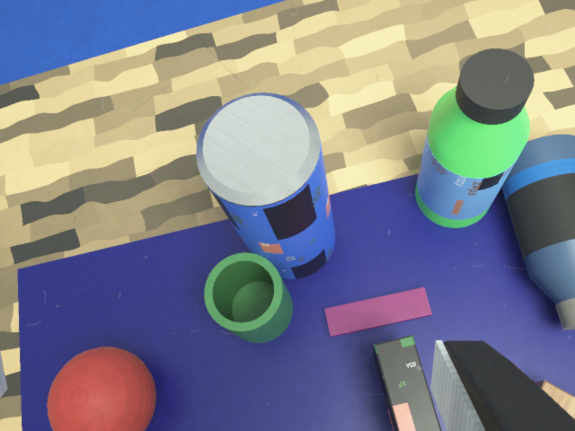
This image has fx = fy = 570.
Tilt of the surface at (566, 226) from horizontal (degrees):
16
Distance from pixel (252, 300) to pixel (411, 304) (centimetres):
9.5
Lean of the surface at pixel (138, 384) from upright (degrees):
25
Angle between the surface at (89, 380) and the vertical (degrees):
69
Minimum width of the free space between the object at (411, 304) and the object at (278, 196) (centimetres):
2.2
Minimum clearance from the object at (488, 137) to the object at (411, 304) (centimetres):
4.2
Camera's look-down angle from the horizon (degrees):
69
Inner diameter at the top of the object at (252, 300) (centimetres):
3.3
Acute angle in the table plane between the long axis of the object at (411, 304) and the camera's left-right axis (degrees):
11
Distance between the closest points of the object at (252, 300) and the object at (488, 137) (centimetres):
9.7
